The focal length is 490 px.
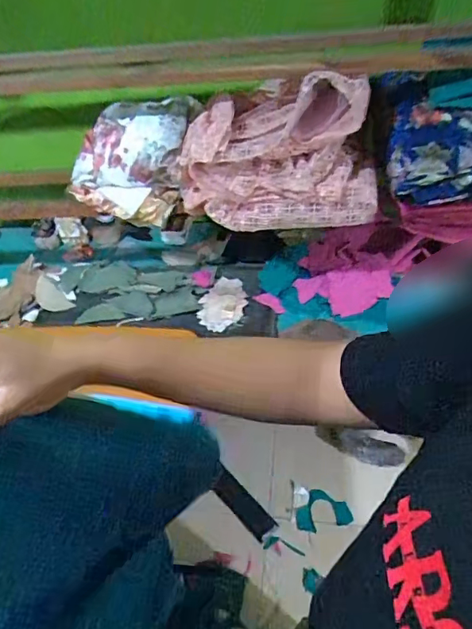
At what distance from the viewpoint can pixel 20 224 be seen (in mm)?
1257

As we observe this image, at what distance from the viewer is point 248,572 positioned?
1.269 meters

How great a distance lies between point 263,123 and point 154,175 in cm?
20.6

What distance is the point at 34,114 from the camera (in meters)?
1.056

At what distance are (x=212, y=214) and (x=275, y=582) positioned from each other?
96.4cm

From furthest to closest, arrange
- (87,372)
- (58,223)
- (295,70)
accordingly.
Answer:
(58,223)
(295,70)
(87,372)

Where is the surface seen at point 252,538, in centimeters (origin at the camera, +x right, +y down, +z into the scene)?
(4.4, 60.1, 131.6)

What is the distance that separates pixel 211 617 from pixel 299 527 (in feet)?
1.024

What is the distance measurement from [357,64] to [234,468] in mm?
1055

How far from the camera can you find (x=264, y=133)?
0.777 meters

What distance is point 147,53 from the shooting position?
778 mm

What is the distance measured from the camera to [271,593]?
1236mm

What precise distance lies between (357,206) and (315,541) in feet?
3.059

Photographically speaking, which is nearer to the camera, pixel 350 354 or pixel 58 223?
pixel 350 354

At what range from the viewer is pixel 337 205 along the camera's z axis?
2.593 feet

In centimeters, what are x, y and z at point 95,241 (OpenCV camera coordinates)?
(-35.8, -18.5, 124.8)

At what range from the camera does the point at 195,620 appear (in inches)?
46.48

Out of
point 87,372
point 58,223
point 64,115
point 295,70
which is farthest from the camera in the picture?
point 58,223

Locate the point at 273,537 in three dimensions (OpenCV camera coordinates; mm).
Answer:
(101, 598, 1314)

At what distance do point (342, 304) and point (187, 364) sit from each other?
68.7 centimetres

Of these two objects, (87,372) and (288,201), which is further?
(288,201)

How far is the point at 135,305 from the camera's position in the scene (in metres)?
1.062

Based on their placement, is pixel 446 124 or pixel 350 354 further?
pixel 446 124
